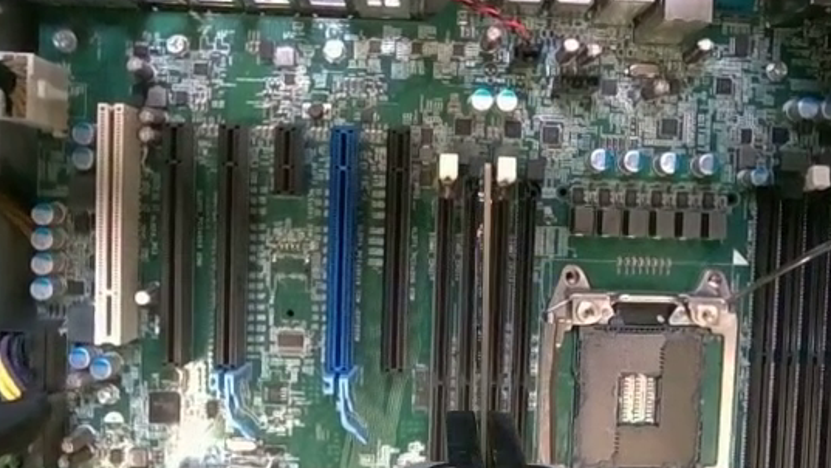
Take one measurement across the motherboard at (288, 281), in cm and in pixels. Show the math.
Real size ≈ 27.1 cm
Endpoints: (34, 297), (754, 254)
Size in the image = sqrt((754 - 34)^2 + (297 - 254)^2) = 721 px
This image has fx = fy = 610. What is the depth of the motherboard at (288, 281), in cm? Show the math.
Distance from the camera = focal length * real size / size in the image = 610 * 27.1 / 721 = 22.9 cm
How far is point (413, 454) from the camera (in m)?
0.23
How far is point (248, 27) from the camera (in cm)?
22.8
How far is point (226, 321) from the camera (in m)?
0.22
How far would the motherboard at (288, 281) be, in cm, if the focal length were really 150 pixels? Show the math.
Distance from the camera = focal length * real size / size in the image = 150 * 27.1 / 721 = 5.6 cm
